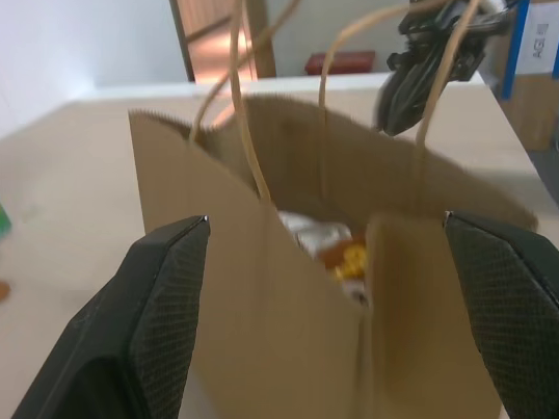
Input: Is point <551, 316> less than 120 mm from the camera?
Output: Yep
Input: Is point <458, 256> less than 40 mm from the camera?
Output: Nope
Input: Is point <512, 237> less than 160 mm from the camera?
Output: Yep
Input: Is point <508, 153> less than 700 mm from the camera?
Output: Yep
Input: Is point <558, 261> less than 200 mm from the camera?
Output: Yep
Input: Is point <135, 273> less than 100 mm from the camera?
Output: Yep
